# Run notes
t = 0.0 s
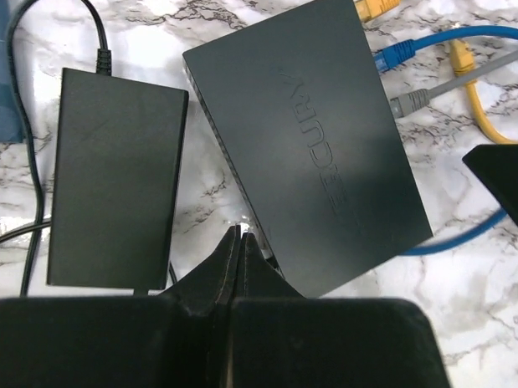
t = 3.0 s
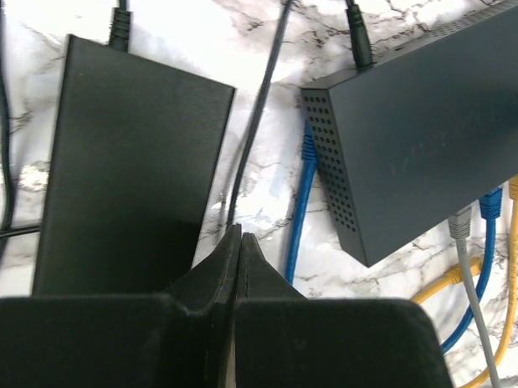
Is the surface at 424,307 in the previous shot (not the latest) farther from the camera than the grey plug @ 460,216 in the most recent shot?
yes
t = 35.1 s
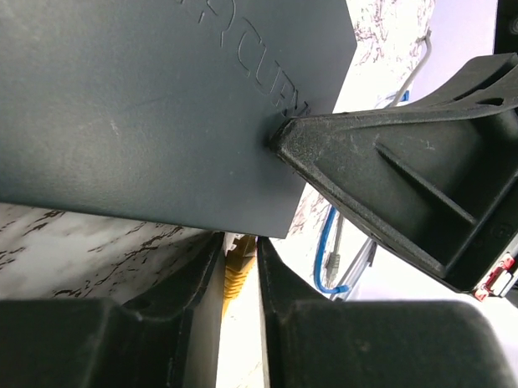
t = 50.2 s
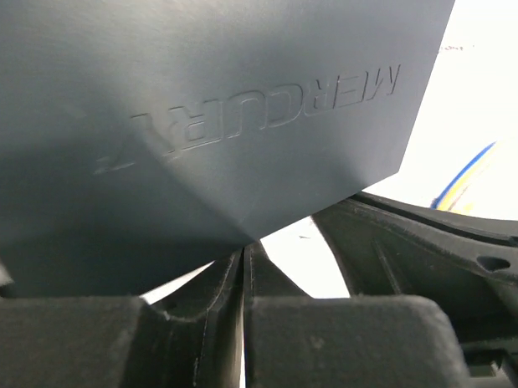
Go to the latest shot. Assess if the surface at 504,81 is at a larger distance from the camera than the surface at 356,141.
yes
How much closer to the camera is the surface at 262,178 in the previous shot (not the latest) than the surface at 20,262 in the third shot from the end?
3.6 cm
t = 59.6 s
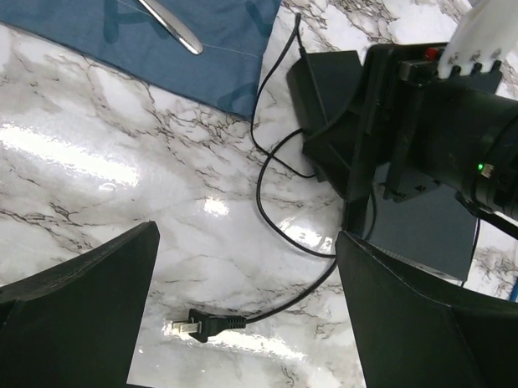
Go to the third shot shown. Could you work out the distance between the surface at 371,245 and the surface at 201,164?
~65.4 cm
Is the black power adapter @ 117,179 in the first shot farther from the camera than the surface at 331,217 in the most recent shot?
no
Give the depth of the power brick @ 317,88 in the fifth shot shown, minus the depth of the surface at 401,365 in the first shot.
24.3 cm
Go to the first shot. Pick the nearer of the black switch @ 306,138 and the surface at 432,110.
the black switch @ 306,138
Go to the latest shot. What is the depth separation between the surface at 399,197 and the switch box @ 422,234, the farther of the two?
~11.0 cm
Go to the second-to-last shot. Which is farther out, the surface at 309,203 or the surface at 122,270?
the surface at 309,203
